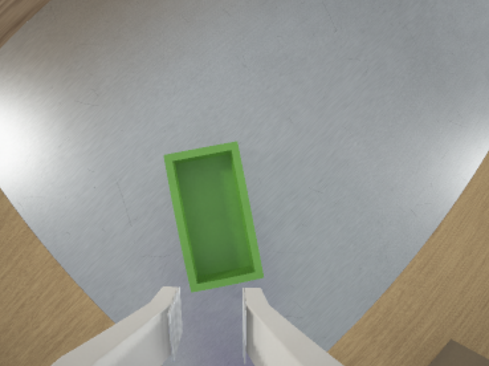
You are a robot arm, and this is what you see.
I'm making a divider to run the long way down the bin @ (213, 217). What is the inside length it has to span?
~13.9 cm
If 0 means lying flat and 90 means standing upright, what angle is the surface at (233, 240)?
~0 deg
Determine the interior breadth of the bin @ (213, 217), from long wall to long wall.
~6.6 cm
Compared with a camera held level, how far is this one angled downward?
~83 deg
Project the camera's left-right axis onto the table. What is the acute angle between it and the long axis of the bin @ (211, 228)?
~79 deg
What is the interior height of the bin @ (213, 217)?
~3.7 cm
